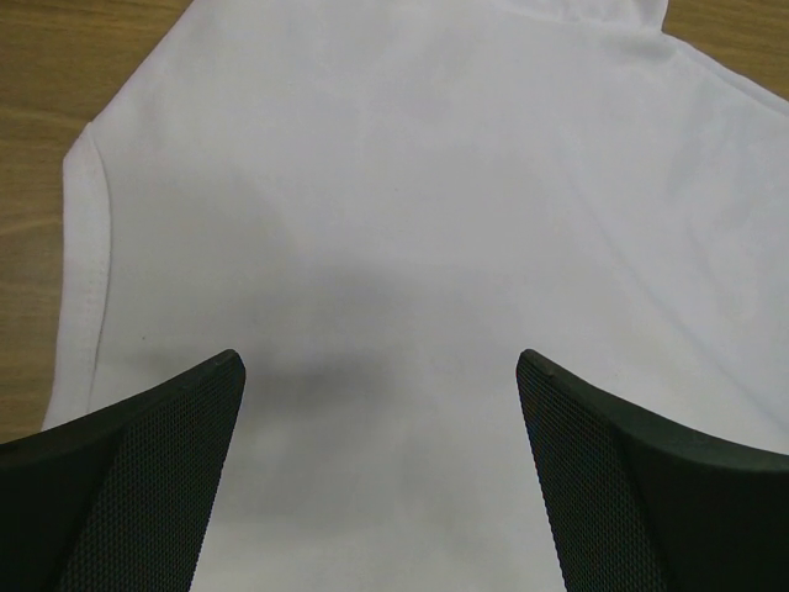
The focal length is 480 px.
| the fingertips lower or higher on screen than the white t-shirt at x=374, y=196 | lower |
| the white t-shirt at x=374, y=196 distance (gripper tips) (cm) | 8.9 |
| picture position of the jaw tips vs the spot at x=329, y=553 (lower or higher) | higher |
